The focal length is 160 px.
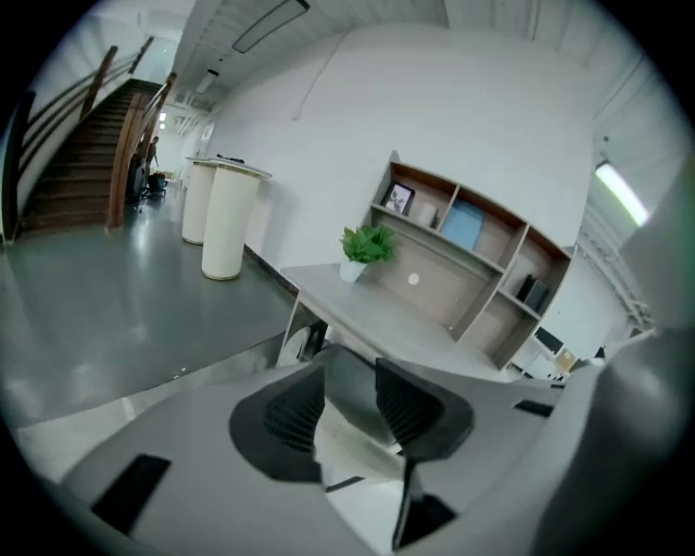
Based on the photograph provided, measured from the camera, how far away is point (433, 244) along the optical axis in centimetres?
68.9

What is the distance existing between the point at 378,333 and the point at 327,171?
0.996 metres

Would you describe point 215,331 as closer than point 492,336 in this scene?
No

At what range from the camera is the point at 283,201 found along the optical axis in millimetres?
1153

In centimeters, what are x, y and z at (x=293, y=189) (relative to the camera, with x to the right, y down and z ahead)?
(-39.3, -66.2, 108.8)

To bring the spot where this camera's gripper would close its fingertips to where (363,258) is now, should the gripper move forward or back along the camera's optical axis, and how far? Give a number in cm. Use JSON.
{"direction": "forward", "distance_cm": 54.0}

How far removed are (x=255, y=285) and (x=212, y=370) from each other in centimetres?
72.2

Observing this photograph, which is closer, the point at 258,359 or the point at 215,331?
the point at 215,331

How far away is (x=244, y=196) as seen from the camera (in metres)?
0.856

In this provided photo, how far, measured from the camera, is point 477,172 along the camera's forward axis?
0.546 metres

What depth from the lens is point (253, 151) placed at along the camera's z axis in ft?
4.364

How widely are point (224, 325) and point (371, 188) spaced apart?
1.072 m

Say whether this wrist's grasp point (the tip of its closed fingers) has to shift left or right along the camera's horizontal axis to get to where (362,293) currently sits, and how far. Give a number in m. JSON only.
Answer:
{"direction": "right", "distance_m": 0.052}

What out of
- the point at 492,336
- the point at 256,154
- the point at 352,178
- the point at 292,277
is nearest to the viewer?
the point at 292,277

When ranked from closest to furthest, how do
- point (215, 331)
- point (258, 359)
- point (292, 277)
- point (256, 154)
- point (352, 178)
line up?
point (292, 277), point (215, 331), point (258, 359), point (352, 178), point (256, 154)

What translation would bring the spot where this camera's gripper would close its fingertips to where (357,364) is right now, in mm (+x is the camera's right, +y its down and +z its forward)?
(40, 330, 576)

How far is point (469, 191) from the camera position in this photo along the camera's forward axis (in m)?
0.506

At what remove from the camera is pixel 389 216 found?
2.484ft

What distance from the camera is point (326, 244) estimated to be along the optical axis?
1008 millimetres

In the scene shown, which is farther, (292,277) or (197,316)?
(197,316)

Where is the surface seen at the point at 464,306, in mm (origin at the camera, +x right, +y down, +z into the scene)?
(545, 129, 664)

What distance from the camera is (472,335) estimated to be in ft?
2.114

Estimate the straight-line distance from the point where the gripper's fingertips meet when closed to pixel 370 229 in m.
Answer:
0.654

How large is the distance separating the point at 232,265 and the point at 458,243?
1.337m

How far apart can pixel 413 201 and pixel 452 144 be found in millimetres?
354

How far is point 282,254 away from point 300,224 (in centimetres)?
29.2

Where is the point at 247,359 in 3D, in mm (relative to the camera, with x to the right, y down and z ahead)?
(-493, 399, 686)
